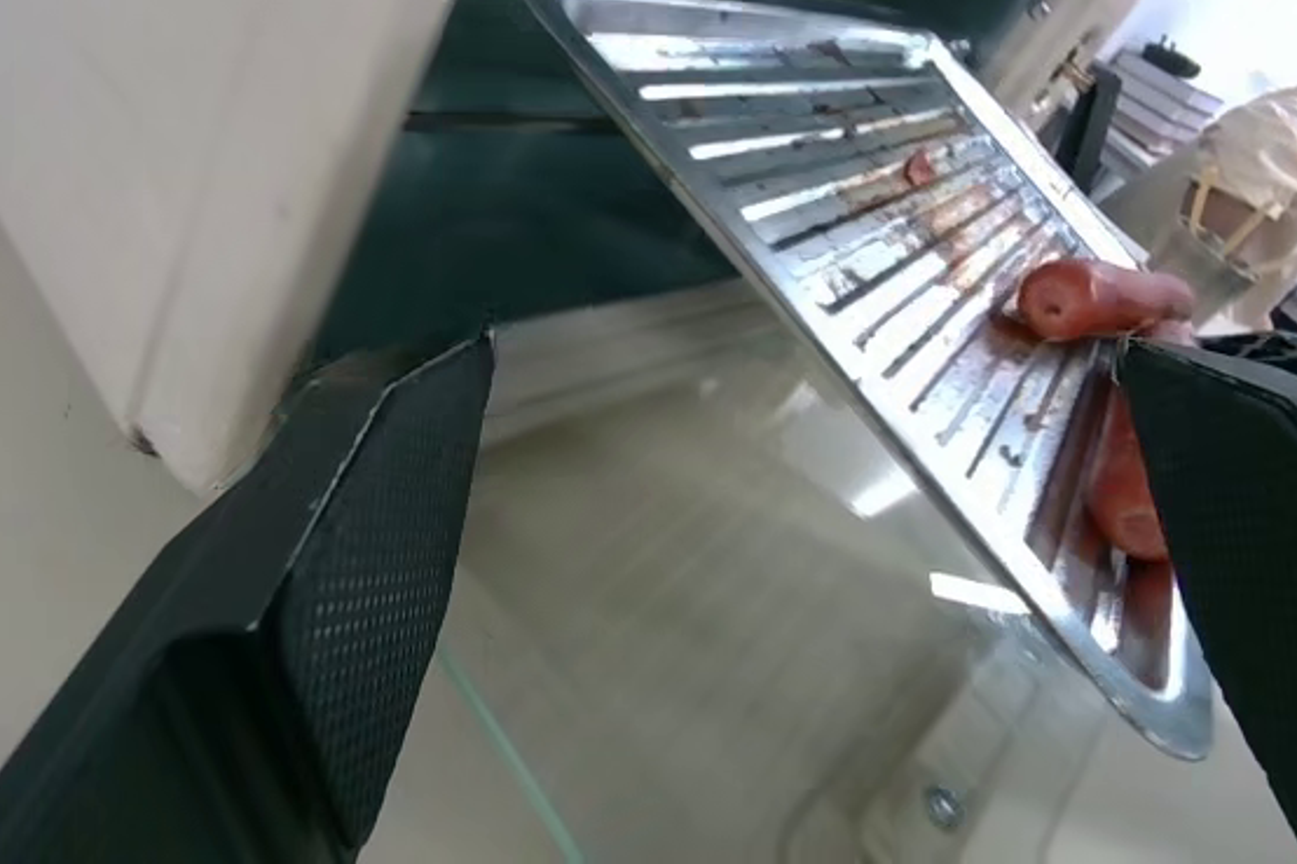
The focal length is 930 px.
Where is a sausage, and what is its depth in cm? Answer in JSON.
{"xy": [1073, 300], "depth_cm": 22.6}
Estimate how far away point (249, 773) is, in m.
0.059
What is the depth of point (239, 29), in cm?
13.7
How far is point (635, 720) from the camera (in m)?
0.202
